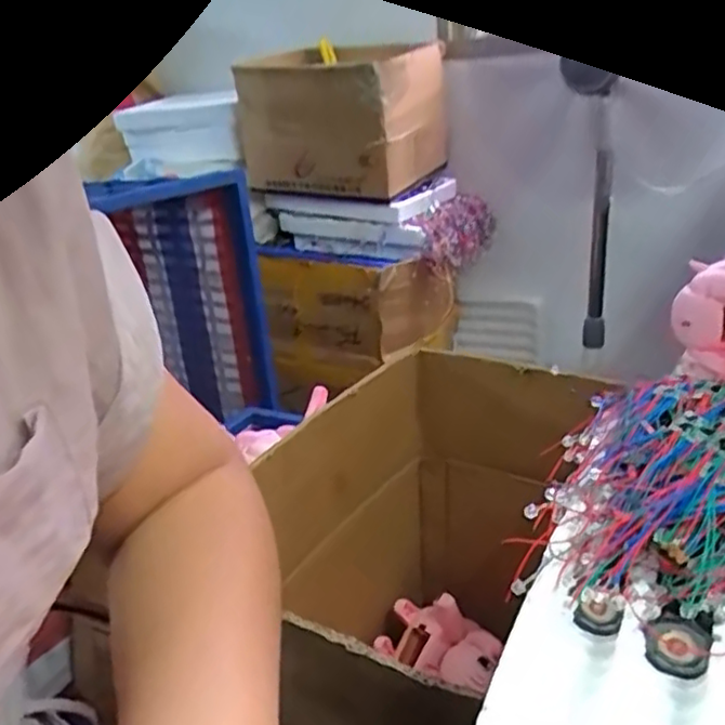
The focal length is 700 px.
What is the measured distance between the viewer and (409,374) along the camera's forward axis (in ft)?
2.510

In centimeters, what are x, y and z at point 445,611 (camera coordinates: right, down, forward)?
(10.0, 30.1, 84.1)

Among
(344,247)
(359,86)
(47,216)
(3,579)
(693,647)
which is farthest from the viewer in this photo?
(344,247)

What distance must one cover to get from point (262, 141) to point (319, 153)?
13.7cm

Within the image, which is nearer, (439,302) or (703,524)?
(703,524)

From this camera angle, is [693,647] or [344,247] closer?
[693,647]

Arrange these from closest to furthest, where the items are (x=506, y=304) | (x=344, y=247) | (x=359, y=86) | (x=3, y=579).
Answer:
1. (x=3, y=579)
2. (x=359, y=86)
3. (x=344, y=247)
4. (x=506, y=304)

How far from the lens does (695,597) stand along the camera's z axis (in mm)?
276

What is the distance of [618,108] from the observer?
1.190m

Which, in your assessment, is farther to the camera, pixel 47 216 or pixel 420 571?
pixel 420 571

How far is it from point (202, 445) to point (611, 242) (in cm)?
132.1

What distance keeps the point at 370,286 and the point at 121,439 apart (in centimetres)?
114.1

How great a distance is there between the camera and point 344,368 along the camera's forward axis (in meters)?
1.440

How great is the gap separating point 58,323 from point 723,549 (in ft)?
0.897

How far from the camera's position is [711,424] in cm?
35.0

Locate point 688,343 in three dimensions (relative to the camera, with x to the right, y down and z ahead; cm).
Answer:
(27.6, -1.6, 59.0)

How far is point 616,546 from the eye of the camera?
0.298 metres

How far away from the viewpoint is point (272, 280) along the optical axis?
151.2 centimetres

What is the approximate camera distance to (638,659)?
278 millimetres

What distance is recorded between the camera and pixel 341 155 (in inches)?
55.36

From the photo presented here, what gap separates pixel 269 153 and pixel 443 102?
17.30 inches

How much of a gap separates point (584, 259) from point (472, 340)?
0.462 meters

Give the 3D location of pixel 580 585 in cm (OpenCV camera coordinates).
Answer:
(9.1, 9.4, 29.2)
